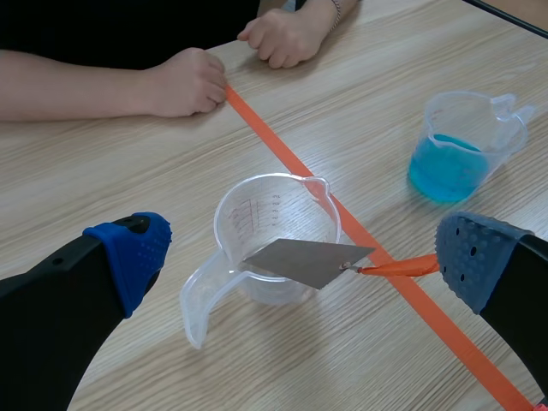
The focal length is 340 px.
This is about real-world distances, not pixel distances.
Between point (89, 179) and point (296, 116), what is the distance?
266 mm

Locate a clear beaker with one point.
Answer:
(274, 223)

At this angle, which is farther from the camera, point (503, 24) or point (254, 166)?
point (503, 24)

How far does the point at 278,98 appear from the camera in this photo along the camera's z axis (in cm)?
47.2

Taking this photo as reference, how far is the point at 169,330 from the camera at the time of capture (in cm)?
28.8

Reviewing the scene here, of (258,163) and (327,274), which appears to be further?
(258,163)

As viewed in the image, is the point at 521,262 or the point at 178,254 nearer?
the point at 521,262

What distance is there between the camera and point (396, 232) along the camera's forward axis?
34.6cm

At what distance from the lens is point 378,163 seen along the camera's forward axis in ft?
1.315

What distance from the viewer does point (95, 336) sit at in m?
0.083

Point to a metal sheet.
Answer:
[304,259]

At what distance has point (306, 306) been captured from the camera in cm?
30.0

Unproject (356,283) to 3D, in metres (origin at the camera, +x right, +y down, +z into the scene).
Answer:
(0.075, 0.066, 0.313)

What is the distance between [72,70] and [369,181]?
0.387m

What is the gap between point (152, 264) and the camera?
104 mm

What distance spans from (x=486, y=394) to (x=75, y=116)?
21.09 inches

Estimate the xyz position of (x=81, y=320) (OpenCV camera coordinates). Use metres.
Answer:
(-0.045, 0.025, 0.078)

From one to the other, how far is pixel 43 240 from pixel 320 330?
0.288 metres

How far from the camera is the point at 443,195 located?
35.2 cm
